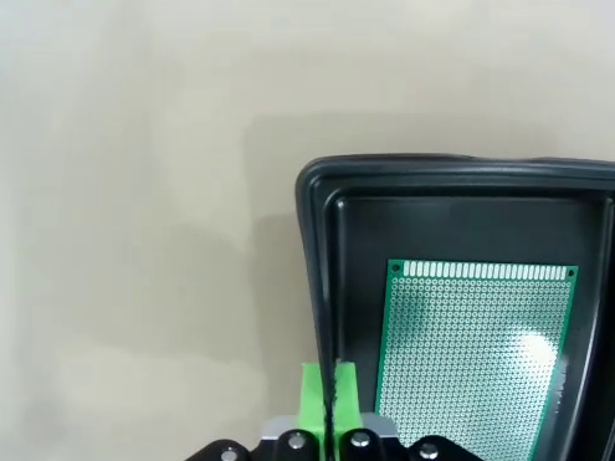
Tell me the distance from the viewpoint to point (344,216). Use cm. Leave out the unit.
14.9
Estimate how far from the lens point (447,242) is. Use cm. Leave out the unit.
15.0
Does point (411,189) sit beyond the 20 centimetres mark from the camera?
no
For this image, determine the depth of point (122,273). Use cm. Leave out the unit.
15.1
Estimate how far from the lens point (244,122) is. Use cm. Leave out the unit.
14.6
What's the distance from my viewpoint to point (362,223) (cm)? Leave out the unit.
14.9
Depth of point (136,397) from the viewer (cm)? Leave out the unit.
15.8
